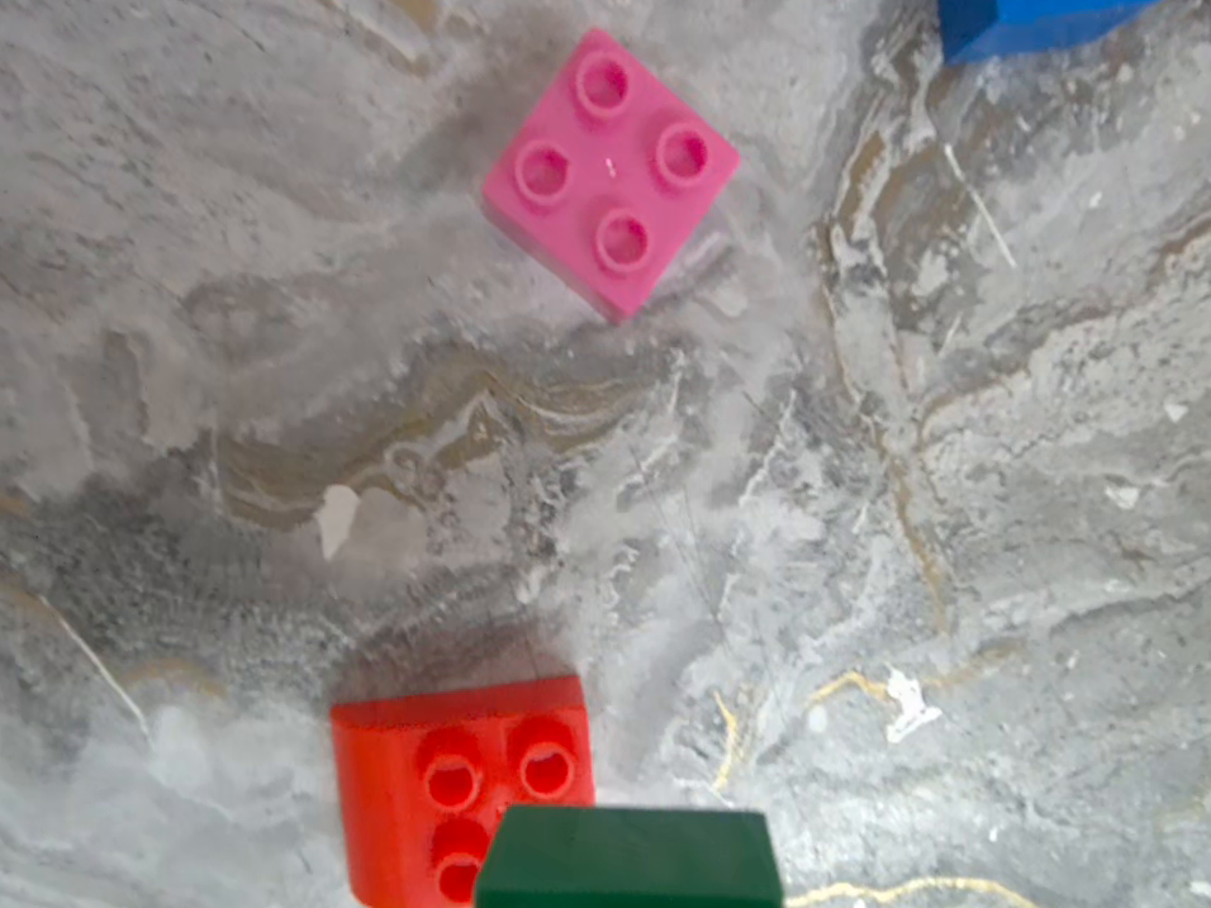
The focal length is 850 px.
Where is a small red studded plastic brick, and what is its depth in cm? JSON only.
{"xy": [441, 760], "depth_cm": 14.4}
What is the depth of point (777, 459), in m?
0.166
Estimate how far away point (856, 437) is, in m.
0.167
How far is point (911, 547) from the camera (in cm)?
17.0
